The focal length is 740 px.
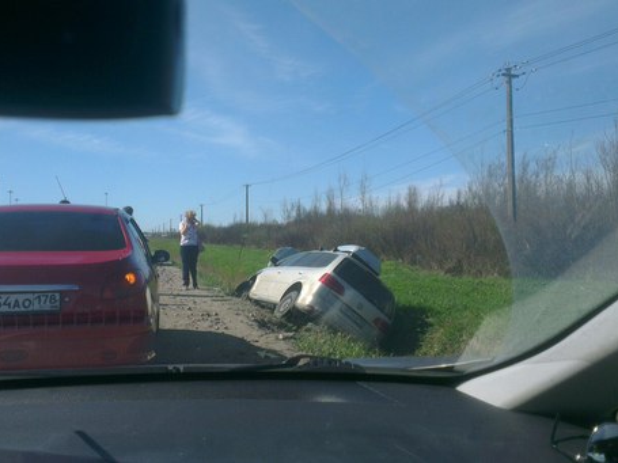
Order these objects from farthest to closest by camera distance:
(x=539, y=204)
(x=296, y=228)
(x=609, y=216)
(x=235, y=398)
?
(x=296, y=228) > (x=539, y=204) > (x=609, y=216) > (x=235, y=398)

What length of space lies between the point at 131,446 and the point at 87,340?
2304 mm

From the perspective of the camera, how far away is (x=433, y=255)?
16185mm

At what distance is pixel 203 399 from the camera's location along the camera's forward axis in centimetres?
320

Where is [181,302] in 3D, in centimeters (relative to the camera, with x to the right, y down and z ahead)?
(-210, 116, 1208)

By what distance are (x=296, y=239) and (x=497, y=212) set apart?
18.2 metres

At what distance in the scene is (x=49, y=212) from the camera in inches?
221

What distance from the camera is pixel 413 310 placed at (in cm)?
1125

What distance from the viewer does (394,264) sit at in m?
17.8

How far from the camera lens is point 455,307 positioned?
35.6ft

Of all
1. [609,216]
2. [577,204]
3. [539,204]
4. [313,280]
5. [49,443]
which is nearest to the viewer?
[49,443]

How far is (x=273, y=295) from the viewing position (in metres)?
11.7

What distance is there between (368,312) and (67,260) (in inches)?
212

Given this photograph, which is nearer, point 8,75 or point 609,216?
point 609,216

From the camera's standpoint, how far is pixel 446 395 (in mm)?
3442

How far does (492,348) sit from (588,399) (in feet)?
5.12

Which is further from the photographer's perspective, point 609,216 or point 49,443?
point 609,216

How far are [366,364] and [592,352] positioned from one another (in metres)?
1.31

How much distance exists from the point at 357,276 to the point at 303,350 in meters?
2.57

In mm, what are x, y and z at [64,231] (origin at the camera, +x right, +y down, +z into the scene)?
(-1813, 0, 5416)

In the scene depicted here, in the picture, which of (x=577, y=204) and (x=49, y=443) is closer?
(x=49, y=443)

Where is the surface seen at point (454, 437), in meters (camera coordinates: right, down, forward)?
(0.55, 0.79, 2.85)

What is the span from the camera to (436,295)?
1253cm
